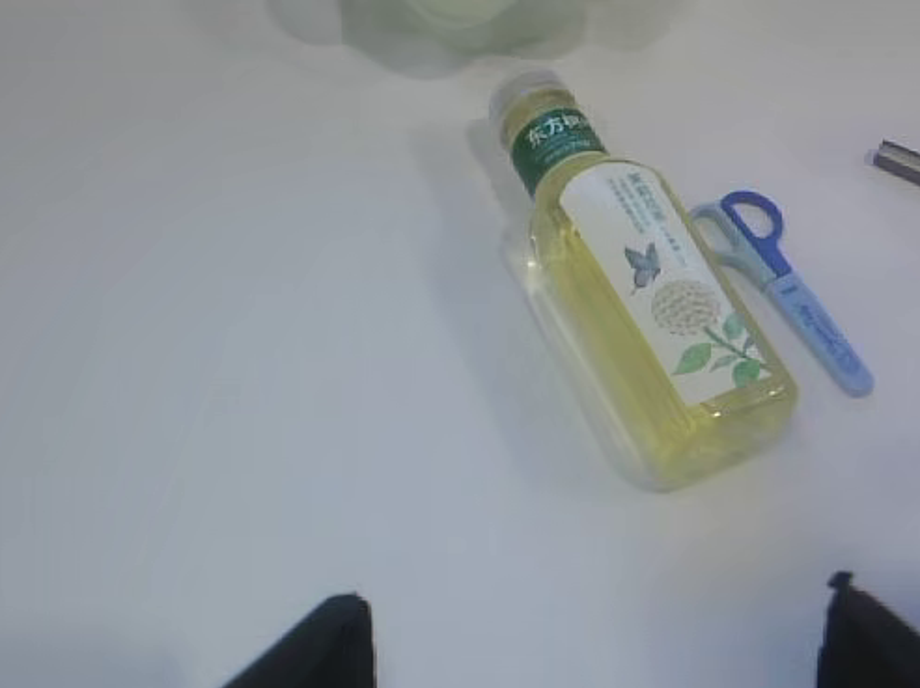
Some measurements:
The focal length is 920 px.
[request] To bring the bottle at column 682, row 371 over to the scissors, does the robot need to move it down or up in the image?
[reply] up
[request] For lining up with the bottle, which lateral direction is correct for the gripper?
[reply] right
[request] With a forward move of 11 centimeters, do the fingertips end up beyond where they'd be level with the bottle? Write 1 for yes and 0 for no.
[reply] 0
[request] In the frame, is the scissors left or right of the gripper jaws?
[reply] right
